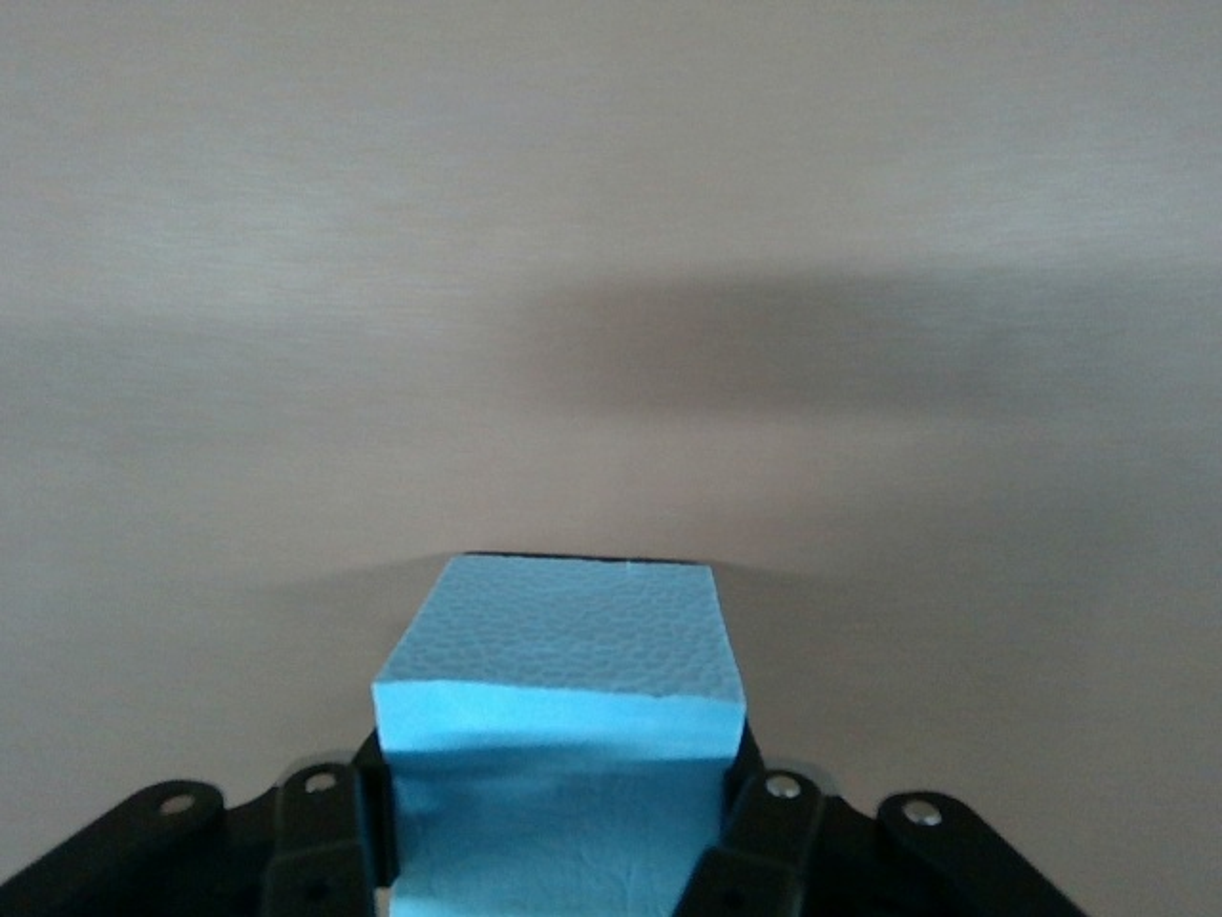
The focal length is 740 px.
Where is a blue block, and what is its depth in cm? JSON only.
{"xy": [562, 707], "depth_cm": 11.8}
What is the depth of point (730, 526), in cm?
16.4
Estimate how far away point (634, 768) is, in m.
0.121
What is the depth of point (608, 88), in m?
0.146
